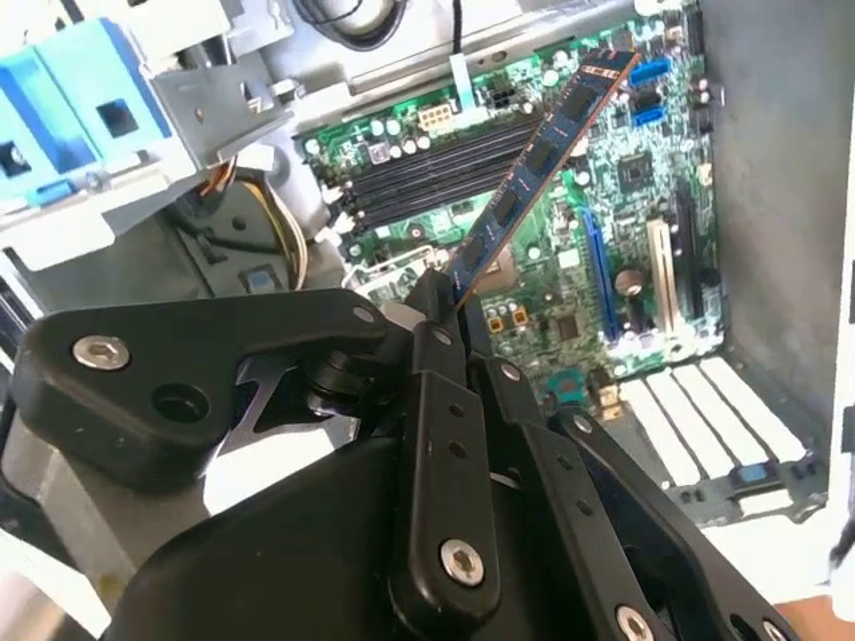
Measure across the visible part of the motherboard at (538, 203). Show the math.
Actual size ≈ 25.1 cm
Edges: (497, 71), (606, 417)
Size in the image = √((606 − 497)² + (417 − 71)²) = 363 px
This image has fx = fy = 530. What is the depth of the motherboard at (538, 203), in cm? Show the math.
Distance from the camera = focal length × actual size ÷ size in the image = 530 × 25.1 ÷ 363 = 36.6 cm
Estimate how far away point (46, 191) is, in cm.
19.4
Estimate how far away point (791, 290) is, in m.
0.30
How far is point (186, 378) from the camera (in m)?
0.07
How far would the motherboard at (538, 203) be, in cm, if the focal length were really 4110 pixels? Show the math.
Distance from the camera = focal length × actual size ÷ size in the image = 4110 × 25.1 ÷ 363 = 284.2 cm
